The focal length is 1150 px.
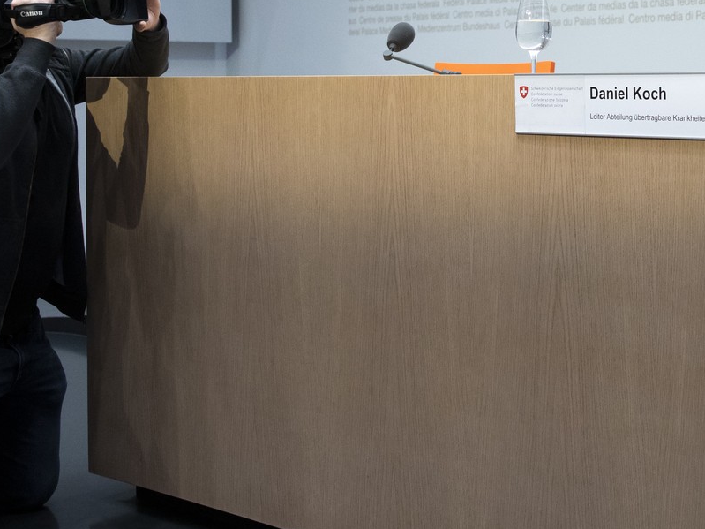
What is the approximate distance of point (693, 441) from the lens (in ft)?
6.07

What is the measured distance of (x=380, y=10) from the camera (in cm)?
595

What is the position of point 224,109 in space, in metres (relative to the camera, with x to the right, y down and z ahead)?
(-0.28, -0.34, 2.50)

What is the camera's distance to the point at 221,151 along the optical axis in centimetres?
252

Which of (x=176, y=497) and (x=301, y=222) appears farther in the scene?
(x=176, y=497)

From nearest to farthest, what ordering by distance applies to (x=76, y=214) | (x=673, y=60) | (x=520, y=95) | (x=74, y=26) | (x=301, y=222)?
(x=520, y=95) → (x=301, y=222) → (x=76, y=214) → (x=673, y=60) → (x=74, y=26)

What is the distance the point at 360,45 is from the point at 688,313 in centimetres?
446

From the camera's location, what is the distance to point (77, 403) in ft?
12.8

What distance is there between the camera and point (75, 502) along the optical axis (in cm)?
295

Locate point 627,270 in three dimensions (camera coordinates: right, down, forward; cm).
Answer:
(46, 1, 190)

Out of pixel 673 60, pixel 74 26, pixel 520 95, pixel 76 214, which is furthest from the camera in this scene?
pixel 74 26

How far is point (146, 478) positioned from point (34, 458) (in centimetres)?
28

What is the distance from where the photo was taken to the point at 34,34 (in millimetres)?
2430

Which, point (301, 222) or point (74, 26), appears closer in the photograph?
point (301, 222)

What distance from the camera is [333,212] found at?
2.32 meters

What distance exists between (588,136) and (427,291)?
0.46m

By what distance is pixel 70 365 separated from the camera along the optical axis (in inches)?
176

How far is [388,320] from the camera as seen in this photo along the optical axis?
2.26 metres

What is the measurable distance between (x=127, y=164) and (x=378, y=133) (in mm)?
774

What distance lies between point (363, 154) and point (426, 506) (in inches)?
27.4

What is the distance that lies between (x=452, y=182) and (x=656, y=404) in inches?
21.7

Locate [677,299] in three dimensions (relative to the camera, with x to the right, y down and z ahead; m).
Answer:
(0.53, 0.06, 1.85)

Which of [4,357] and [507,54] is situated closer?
[4,357]
